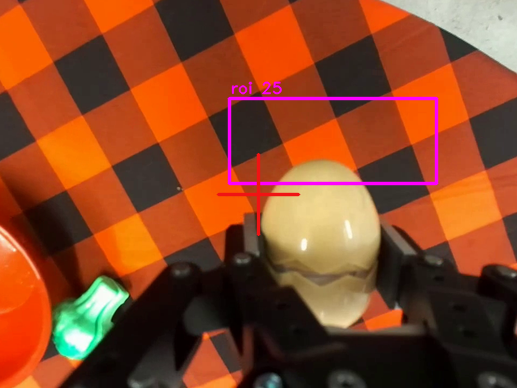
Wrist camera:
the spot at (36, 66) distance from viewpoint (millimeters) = 270
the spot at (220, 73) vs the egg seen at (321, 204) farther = spot at (220, 73)
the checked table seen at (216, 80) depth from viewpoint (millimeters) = 277
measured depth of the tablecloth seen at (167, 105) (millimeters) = 281
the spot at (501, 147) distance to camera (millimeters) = 289
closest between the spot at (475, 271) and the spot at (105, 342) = spot at (105, 342)
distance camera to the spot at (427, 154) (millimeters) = 292
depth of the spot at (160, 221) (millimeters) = 304
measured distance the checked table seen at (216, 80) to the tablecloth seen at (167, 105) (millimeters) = 39
